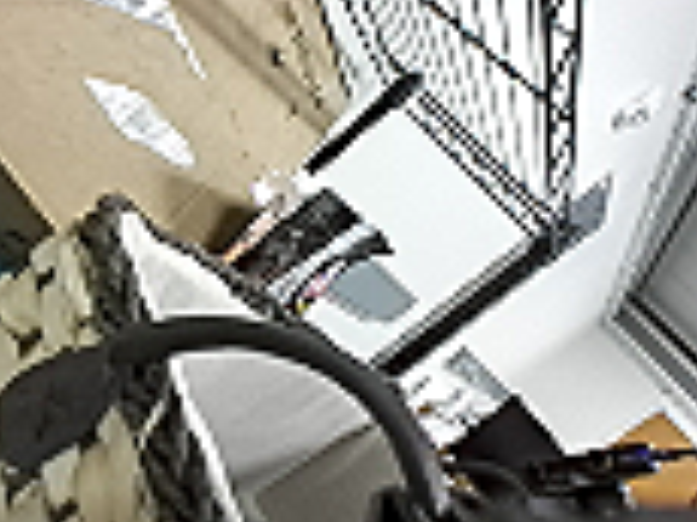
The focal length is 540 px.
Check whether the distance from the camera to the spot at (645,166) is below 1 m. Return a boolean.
false
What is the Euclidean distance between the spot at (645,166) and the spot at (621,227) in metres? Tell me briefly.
Estimated: 0.50 m.
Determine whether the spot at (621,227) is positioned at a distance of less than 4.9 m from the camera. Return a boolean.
true
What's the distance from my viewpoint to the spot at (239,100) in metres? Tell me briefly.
Depth: 0.34 m.
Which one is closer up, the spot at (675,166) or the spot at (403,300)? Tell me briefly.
The closer one is the spot at (403,300).
